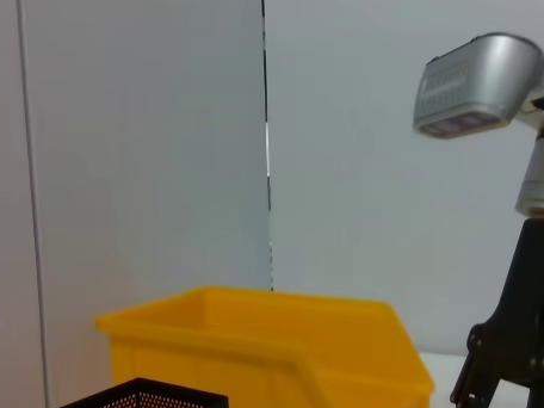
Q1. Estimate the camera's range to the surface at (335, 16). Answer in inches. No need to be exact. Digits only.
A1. 35

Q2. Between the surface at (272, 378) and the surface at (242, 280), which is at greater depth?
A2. surface at (242, 280)

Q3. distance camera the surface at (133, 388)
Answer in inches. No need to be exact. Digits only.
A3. 17

